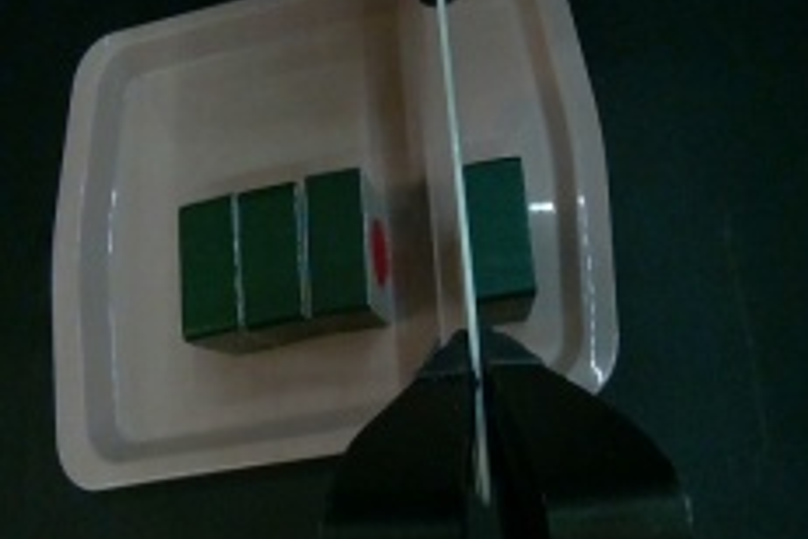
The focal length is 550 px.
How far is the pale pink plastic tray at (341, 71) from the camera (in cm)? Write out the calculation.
Physical size ≈ 13.8 cm
Edges: (58, 238), (428, 214)
Size in the image = √((428 − 58)² + (238 − 214)²) = 371 px
Depth = focal length × physical size / size in the image = 550 × 13.8 / 371 = 20.5 cm
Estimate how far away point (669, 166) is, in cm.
19.7
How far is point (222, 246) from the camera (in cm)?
16.9
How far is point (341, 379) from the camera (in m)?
0.188
